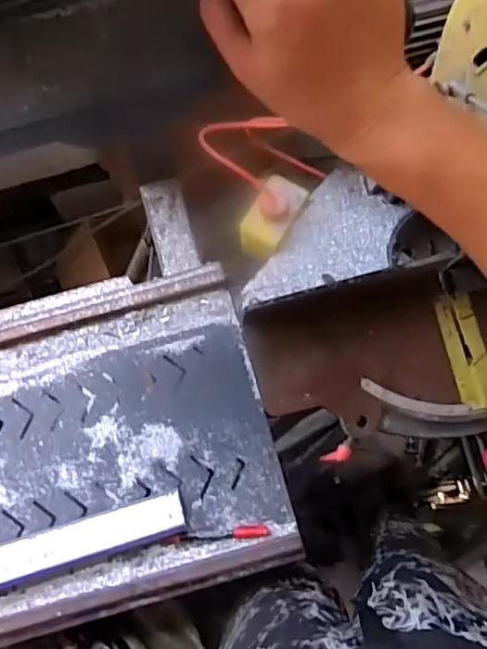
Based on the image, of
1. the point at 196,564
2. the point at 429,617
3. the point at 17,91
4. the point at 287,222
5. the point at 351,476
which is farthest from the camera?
the point at 351,476

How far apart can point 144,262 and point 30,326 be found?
291 millimetres

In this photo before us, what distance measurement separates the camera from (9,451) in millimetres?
770

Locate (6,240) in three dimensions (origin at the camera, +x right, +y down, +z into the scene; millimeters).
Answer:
(-606, -215, 1462)

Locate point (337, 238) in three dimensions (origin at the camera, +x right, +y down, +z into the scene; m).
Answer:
(0.130, -0.119, 0.806)

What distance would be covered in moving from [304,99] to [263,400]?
0.53m

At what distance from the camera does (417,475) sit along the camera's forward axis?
142.6 cm

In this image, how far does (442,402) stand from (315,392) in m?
0.17

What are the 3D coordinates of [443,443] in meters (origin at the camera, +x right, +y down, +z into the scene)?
(0.495, 0.295, 1.435)

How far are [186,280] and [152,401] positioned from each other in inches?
6.82

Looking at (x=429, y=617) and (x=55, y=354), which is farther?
(x=55, y=354)

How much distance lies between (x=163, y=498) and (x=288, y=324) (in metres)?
0.28

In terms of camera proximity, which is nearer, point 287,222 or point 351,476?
point 287,222

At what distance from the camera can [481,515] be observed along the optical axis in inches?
56.06

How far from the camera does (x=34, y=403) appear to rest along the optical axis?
78.2 centimetres

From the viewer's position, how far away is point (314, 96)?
294 millimetres

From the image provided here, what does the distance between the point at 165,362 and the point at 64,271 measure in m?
0.75

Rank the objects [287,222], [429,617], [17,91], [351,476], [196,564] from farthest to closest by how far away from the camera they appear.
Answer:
[351,476], [287,222], [196,564], [429,617], [17,91]

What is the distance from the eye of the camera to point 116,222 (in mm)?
1290

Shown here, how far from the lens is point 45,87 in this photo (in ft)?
1.07

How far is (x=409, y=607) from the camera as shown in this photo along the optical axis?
55.4cm

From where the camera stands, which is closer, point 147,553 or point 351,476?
point 147,553

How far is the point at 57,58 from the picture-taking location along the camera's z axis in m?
0.34
